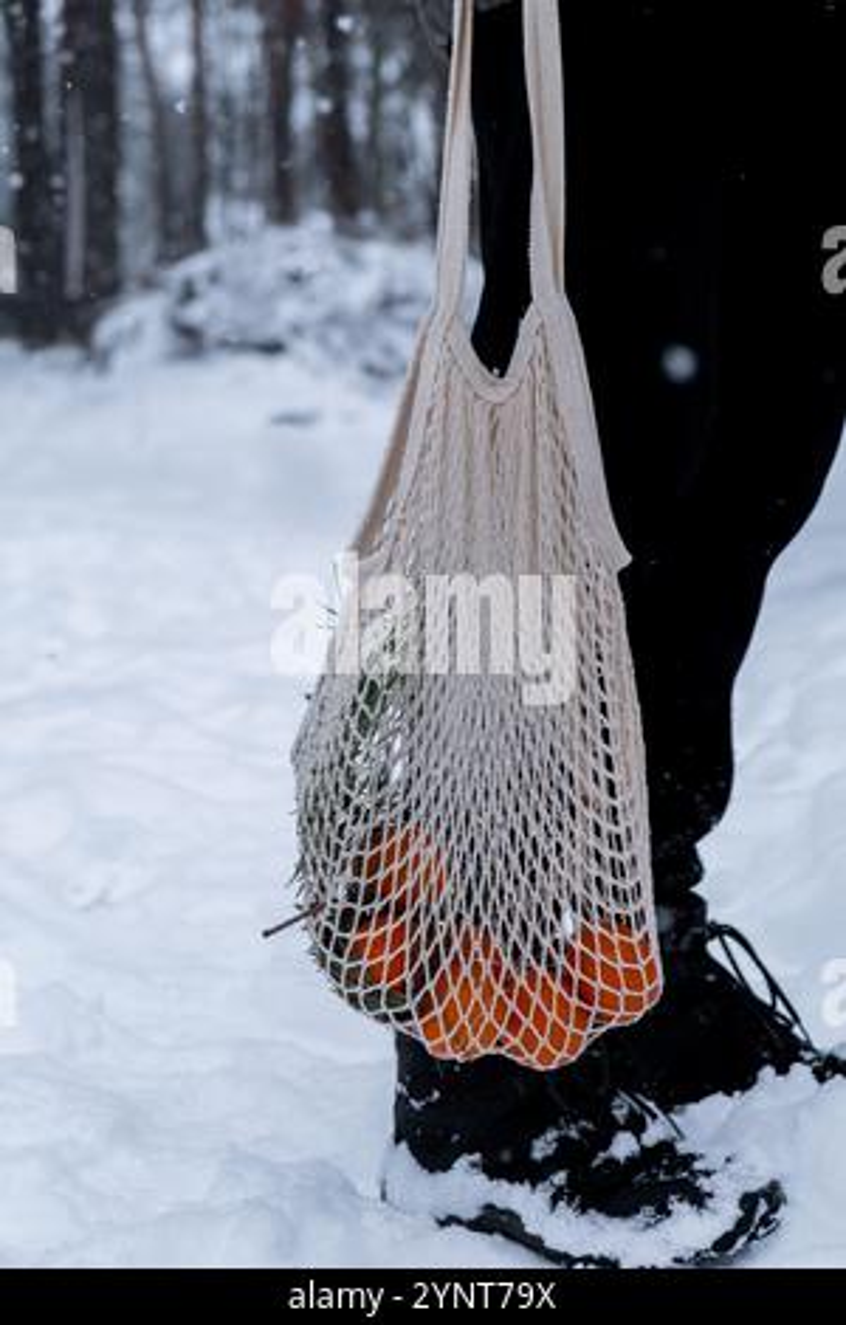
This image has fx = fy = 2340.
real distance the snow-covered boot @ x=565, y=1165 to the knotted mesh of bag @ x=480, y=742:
0.29 m
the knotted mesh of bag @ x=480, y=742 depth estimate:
1.45 m
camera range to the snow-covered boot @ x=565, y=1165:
1.51 m
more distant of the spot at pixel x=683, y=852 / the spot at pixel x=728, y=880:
The spot at pixel x=728, y=880
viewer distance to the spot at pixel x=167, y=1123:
1.70 m
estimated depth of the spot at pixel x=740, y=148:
1.44 m
